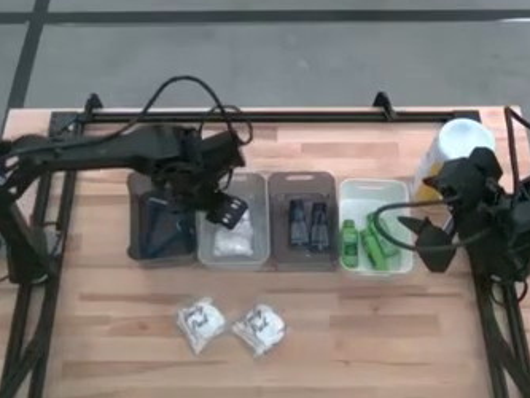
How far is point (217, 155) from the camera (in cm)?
80.0
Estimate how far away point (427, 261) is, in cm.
68.0
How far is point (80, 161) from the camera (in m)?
0.700
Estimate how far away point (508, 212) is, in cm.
54.4
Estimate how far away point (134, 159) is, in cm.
73.1
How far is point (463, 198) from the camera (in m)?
0.630
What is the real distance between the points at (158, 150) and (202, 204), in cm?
18.5
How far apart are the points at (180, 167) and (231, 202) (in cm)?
14.6
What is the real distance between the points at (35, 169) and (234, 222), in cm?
33.3
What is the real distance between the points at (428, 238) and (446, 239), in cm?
2.7
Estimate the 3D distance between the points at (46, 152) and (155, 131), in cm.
15.4
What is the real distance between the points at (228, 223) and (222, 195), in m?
0.065
